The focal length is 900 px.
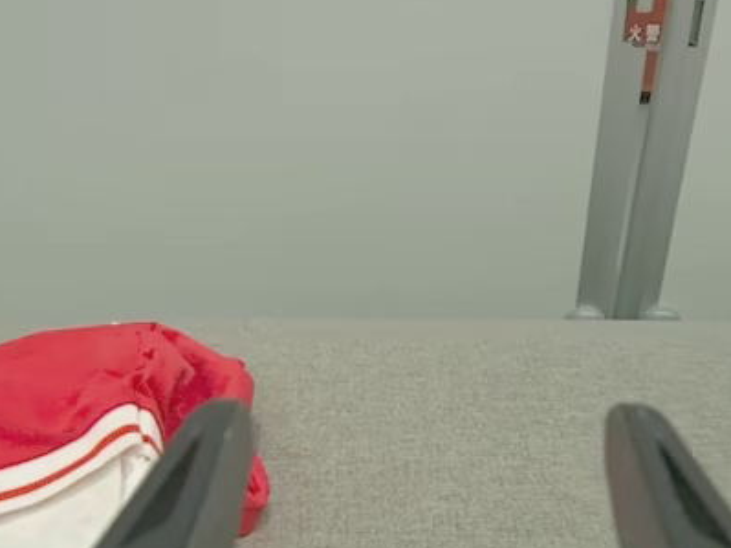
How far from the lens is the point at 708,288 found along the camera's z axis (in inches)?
31.23

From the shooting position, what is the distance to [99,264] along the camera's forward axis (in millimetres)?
781

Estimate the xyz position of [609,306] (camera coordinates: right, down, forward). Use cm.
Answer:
(22.2, 3.0, 80.2)

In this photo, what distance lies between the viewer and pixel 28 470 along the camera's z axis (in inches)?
9.99

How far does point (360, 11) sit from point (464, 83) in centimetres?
9.7

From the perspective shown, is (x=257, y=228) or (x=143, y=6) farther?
(x=257, y=228)

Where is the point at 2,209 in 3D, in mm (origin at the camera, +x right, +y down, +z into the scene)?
(-300, -52, 763)

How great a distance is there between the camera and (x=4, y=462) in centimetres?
25.5

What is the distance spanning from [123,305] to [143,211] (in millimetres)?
88

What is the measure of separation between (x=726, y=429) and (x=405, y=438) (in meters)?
0.136

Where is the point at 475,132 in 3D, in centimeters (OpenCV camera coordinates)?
(9.1, -11.3, 74.0)

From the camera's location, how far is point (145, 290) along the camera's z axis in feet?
2.592

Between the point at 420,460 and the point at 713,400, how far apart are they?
5.64 inches

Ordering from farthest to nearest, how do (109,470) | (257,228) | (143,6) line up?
(257,228)
(143,6)
(109,470)

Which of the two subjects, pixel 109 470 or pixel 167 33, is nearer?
pixel 109 470

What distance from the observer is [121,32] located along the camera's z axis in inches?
28.02

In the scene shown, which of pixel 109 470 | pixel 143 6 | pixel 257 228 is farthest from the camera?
pixel 257 228

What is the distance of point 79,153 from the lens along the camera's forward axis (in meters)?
0.746

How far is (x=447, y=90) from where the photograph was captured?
728mm

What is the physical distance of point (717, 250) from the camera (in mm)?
780

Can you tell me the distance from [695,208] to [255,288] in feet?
1.263

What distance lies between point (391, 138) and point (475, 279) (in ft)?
0.473

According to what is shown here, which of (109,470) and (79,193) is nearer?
(109,470)
